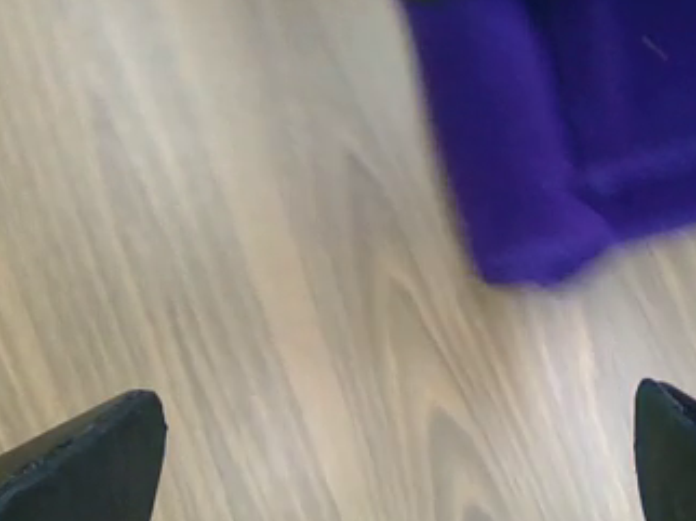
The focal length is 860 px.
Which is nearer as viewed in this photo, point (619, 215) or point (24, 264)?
point (619, 215)

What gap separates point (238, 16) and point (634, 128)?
13.3 cm

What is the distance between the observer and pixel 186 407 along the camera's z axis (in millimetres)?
292

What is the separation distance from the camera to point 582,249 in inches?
9.20

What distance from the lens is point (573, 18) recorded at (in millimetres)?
268

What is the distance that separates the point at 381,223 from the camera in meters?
0.283

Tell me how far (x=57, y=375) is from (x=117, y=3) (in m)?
0.125

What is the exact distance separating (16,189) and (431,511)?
0.577ft

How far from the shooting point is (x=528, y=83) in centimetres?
23.7

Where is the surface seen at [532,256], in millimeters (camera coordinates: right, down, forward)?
(50, -1, 227)

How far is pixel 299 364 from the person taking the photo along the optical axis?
11.31 inches

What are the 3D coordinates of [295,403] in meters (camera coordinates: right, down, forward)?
(-0.017, 0.048, 0.288)

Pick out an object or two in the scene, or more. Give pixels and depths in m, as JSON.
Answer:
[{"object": "purple towel", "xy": [595, 98], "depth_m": 0.267}]

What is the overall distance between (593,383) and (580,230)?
0.071 metres

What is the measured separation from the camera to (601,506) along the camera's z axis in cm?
27.7

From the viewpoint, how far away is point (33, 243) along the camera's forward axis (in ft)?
0.971

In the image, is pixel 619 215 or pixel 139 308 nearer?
pixel 619 215
